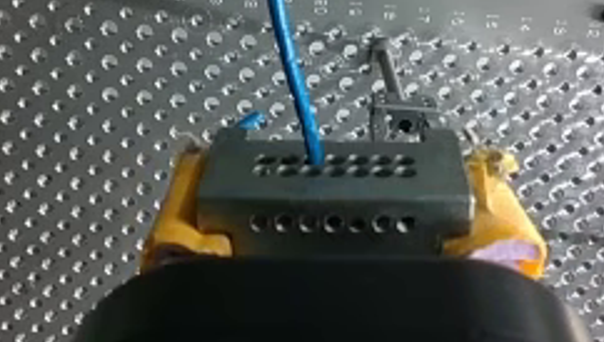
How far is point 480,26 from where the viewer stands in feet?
1.464

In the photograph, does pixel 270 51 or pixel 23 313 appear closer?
pixel 270 51

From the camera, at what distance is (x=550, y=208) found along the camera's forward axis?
1.619 feet

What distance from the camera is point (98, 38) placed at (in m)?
0.461

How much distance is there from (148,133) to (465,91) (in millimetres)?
203

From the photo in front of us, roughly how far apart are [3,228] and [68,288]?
0.060 meters

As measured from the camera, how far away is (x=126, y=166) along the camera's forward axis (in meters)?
0.495

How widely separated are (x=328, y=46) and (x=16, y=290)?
279 mm

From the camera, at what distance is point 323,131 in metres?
0.481

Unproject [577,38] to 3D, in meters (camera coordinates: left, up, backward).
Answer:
(-0.167, 0.080, -0.446)

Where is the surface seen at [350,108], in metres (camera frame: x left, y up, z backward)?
(-0.031, 0.039, -0.472)

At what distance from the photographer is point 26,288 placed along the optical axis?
1.761 feet

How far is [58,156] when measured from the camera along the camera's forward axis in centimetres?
49.4

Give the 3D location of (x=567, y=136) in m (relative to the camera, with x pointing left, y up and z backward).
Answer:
(-0.170, 0.022, -0.473)

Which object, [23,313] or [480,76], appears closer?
[480,76]

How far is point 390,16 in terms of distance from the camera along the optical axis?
17.58 inches

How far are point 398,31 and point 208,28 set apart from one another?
0.115m

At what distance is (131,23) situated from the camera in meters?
0.456

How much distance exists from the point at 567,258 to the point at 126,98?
31.1 centimetres

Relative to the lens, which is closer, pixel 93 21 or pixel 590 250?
pixel 93 21

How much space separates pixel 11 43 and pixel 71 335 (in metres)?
0.214
